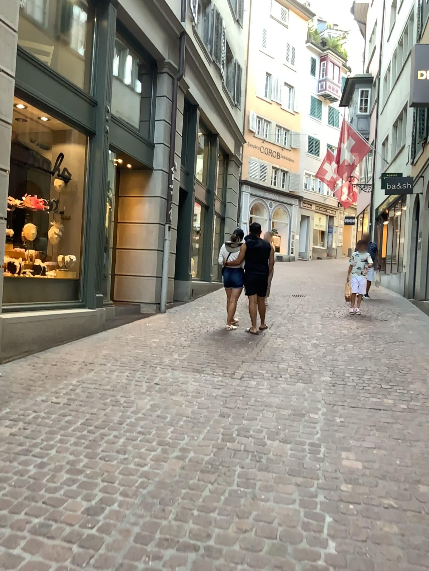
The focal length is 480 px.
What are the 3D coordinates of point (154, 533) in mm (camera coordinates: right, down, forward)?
(-266, 1138, 2129)

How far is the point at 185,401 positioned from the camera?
3.82 meters

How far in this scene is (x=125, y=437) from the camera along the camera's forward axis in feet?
10.2

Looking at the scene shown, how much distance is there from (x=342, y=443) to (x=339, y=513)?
32.4 inches

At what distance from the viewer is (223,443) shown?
10.1 feet

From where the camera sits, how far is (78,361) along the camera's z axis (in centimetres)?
478

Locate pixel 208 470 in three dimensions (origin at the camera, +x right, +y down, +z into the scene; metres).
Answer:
(-0.03, 1.09, 2.71)

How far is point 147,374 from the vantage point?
445 cm

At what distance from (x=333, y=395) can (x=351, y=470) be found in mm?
1370

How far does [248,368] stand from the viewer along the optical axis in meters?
4.85

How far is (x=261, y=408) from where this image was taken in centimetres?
373

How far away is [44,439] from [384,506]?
80.2 inches

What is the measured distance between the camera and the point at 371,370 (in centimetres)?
494

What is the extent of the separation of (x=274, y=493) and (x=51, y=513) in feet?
3.66

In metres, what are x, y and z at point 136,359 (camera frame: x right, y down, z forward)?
(-0.80, 0.83, 4.95)

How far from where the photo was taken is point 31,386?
4.03 metres
